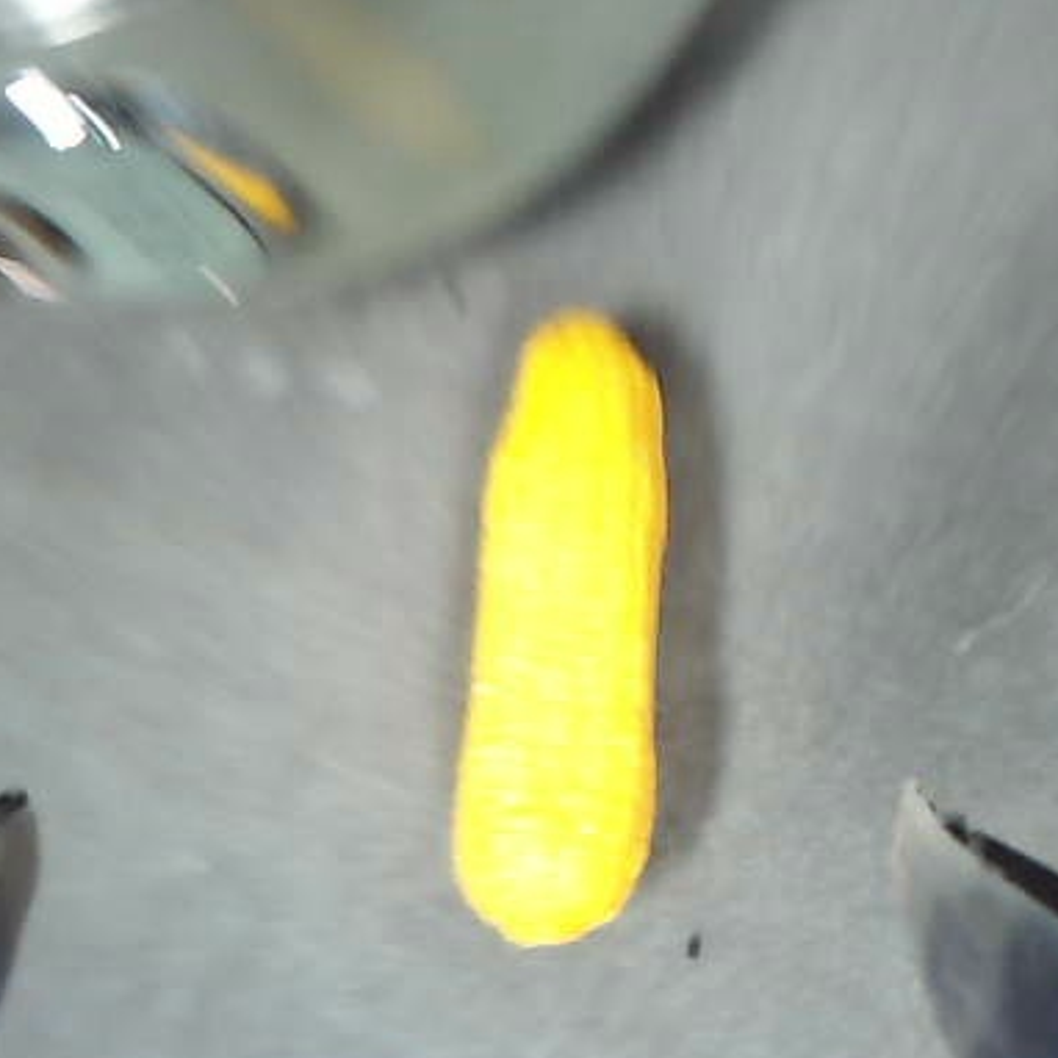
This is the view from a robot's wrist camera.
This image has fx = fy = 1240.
(1) Give me a length estimate for the corn at (560, 627). Write 'not visible' for anything that's not in the picture.
Solution: About 14 cm
